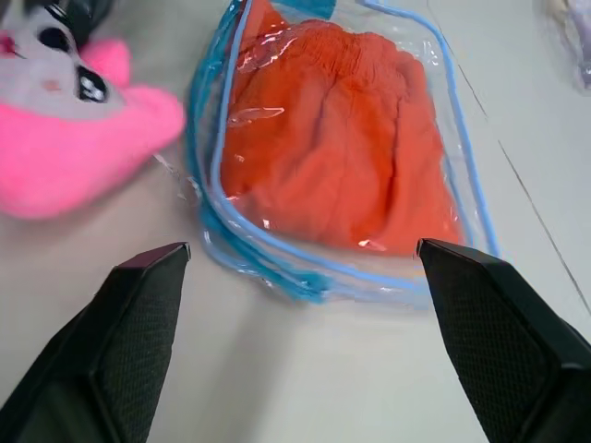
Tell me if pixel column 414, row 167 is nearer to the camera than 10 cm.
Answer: No
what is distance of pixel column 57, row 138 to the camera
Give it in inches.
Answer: 5.3 in
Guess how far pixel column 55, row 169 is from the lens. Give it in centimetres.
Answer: 13.6 cm
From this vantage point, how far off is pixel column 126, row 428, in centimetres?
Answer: 6.3 cm
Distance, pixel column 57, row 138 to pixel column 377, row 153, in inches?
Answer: 6.5 in
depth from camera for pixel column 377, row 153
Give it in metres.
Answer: 0.224 m
